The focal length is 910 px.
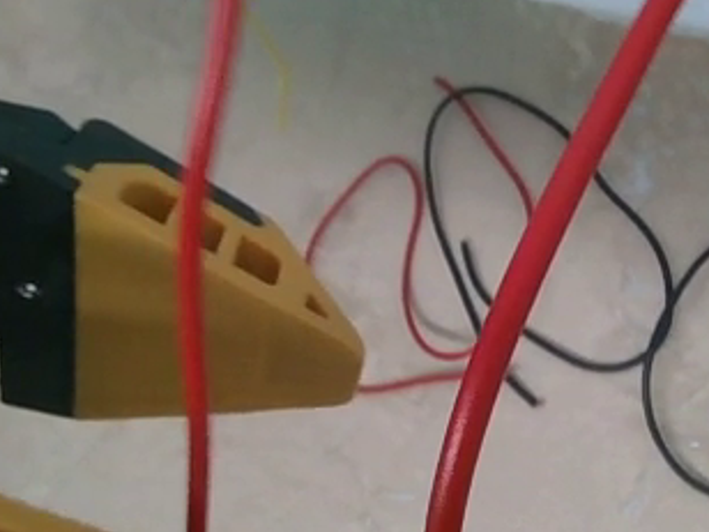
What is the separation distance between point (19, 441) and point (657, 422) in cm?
34.1

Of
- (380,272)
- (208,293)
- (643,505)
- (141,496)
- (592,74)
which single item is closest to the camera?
(208,293)

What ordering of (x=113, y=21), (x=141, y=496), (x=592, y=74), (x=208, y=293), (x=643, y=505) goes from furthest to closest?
1. (x=113, y=21)
2. (x=141, y=496)
3. (x=592, y=74)
4. (x=643, y=505)
5. (x=208, y=293)

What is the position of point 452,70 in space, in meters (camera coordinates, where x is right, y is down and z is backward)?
(0.047, -0.093, -0.430)

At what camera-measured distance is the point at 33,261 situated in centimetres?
17.6

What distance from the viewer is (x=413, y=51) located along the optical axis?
444 mm

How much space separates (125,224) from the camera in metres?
0.168

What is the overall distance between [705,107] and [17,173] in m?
0.288

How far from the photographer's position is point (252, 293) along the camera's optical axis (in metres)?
0.174

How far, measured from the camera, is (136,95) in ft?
1.748

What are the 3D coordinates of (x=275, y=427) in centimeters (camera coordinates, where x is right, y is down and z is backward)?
(-3.6, 7.5, -42.7)

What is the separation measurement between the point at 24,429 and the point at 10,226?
1.202 feet

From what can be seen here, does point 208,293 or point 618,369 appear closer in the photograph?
point 208,293

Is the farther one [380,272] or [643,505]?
[380,272]

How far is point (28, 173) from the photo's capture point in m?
0.166

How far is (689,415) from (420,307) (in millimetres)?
126

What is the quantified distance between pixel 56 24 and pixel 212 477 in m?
0.316

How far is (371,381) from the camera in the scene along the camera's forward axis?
408mm

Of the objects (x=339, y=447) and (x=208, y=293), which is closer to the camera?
(x=208, y=293)

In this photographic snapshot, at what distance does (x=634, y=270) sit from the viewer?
360 millimetres

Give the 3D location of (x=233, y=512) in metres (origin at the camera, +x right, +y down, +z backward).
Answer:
(-0.055, 0.114, -0.426)

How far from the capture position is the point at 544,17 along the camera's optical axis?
16.23 inches

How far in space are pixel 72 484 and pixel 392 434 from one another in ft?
0.608
